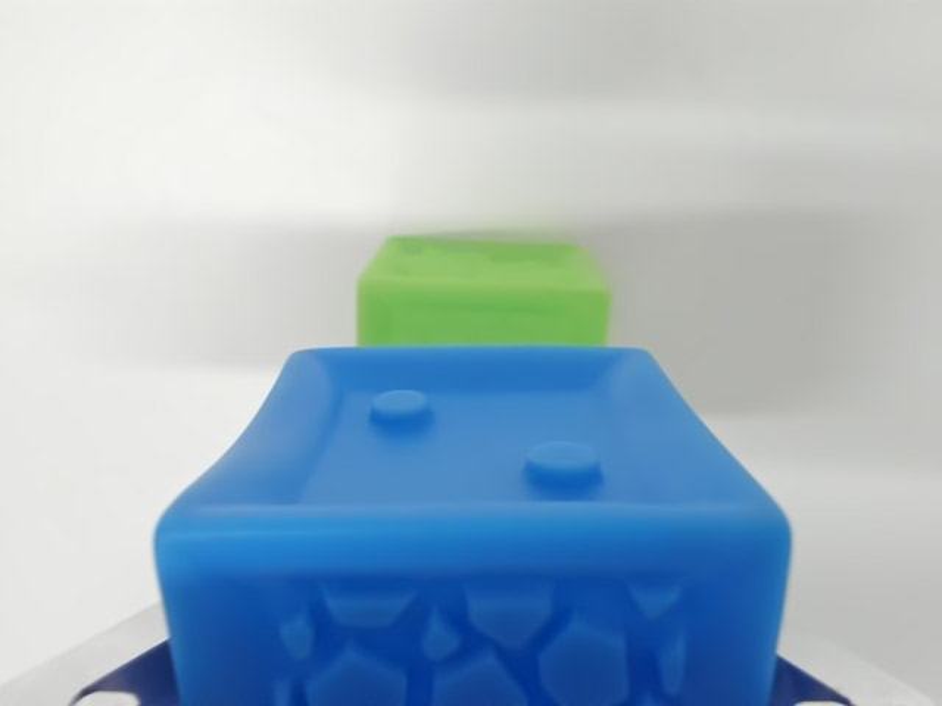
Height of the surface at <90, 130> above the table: 0.0 cm.
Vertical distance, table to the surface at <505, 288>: 5.0 cm.
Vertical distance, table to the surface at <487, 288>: 5.0 cm.
